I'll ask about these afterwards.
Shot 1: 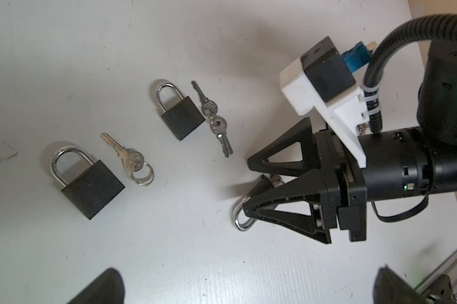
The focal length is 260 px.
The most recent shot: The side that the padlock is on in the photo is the left.
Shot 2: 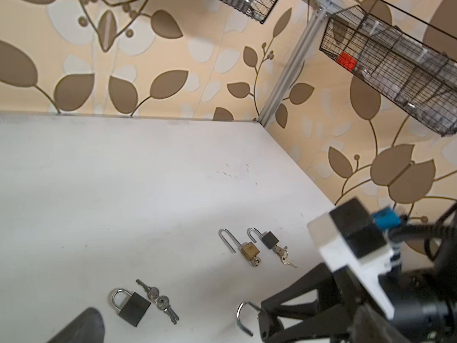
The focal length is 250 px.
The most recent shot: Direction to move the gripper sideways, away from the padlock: right.
